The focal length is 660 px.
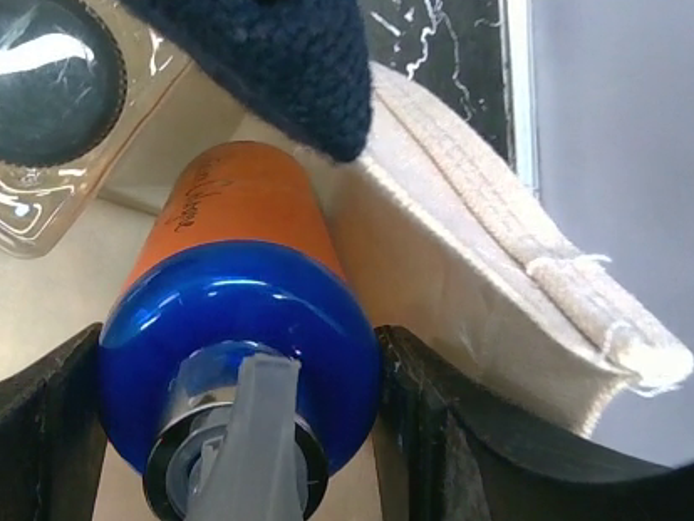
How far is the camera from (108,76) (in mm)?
123

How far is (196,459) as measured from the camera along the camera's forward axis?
0.10 metres

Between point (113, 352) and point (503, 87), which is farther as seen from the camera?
point (503, 87)

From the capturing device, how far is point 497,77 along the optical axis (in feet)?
1.11

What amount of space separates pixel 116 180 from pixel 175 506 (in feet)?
0.71

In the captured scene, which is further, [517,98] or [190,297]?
[517,98]

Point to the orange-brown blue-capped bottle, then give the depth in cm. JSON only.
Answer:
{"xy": [240, 309], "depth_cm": 11.7}

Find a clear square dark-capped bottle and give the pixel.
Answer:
[32,74]

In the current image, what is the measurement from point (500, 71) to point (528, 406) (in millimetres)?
266

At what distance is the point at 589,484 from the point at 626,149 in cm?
29.8

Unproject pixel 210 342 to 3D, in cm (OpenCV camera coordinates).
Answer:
(-2.5, 1.5, 11.7)

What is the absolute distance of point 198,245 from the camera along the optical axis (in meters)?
0.13

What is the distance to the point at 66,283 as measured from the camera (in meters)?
0.26

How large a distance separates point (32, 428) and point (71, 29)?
0.245 ft

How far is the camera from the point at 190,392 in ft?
0.35

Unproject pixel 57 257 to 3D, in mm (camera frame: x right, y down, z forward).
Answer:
(-120, -1, 262)

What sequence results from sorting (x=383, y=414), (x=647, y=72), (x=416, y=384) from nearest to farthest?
(x=416, y=384)
(x=383, y=414)
(x=647, y=72)

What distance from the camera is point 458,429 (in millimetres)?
87

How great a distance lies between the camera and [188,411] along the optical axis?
4.00 inches
